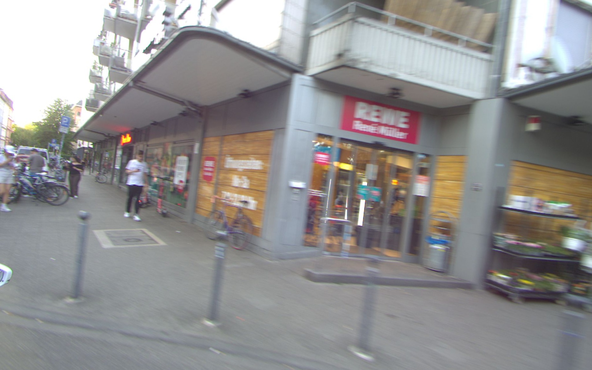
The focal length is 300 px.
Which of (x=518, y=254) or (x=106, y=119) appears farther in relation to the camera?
(x=106, y=119)

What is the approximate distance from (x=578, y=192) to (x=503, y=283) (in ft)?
9.12

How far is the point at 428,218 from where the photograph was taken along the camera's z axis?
659 cm

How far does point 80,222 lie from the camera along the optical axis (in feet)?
24.2

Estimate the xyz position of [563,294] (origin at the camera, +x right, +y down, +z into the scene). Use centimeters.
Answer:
(475, 175, 543)

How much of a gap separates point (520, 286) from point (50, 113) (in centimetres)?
7504

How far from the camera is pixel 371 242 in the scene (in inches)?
301

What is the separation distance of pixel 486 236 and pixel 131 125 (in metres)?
16.3

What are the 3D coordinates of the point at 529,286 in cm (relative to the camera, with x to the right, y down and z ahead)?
(397, 153, 521)

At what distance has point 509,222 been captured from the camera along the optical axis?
5815 millimetres

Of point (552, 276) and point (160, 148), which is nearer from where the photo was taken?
point (552, 276)

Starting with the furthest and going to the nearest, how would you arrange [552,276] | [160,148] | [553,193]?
1. [160,148]
2. [553,193]
3. [552,276]

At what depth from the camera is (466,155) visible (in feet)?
20.0

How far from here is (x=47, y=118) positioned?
57915 mm

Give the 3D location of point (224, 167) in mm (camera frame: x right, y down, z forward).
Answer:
(-1838, -621, 7714)

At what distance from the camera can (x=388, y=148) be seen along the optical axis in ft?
21.3

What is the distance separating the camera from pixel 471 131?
19.7 feet

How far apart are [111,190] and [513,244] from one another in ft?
59.6

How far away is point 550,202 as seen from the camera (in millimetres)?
5348

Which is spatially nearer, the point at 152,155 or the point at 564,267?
the point at 564,267

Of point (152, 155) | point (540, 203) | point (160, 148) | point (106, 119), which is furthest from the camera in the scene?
point (106, 119)

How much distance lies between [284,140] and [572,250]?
5.53m

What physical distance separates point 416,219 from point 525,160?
2.52 metres
